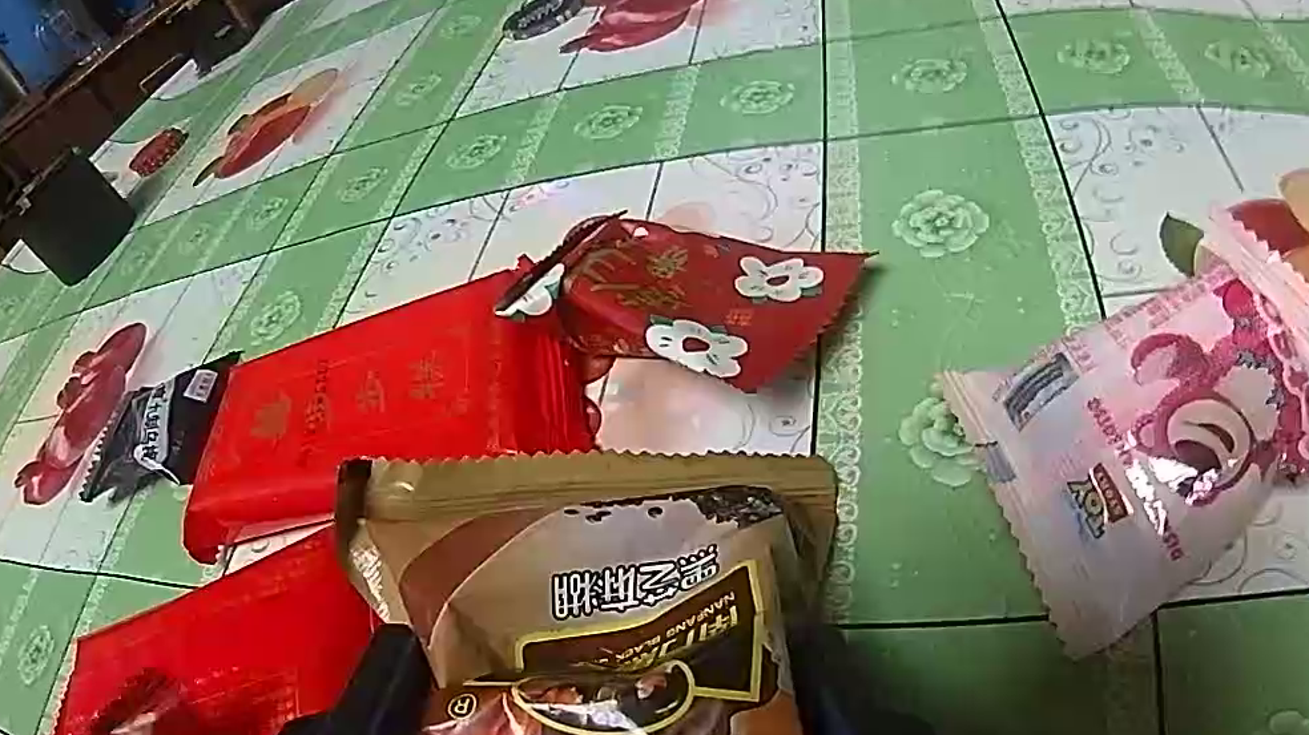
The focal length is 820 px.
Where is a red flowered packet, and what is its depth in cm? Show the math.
Position in the image: (689, 305)
Opposite edges: (514, 276), (832, 327)
Span in the image = √((832 − 514)² + (327 − 276)²) = 322 px
True span ≈ 6.7 cm
Depth = focal length × true span / span in the image = 820 × 6.7 / 322 = 17.1 cm
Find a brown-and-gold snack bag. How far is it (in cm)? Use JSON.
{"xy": [623, 584], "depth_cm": 10.2}
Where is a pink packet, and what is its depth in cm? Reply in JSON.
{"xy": [1181, 437], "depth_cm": 10.2}
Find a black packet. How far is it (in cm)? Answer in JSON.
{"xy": [164, 431], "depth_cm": 21.0}
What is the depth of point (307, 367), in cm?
19.8
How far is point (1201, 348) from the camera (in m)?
0.10
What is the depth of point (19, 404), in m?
0.32
